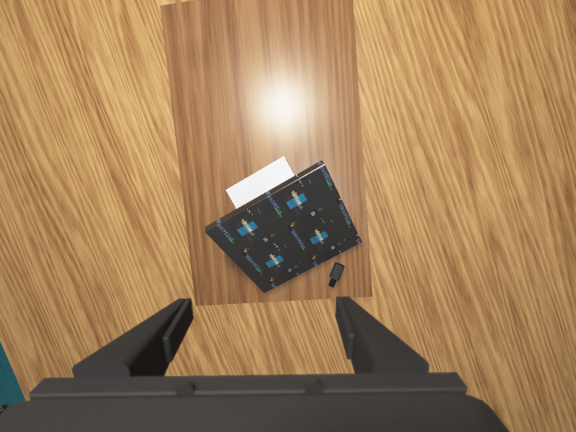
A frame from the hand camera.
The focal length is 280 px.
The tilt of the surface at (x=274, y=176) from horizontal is 0 degrees.
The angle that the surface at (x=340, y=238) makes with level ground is 34 degrees.
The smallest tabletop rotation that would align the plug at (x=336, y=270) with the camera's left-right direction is 69 degrees.
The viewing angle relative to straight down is 7 degrees.
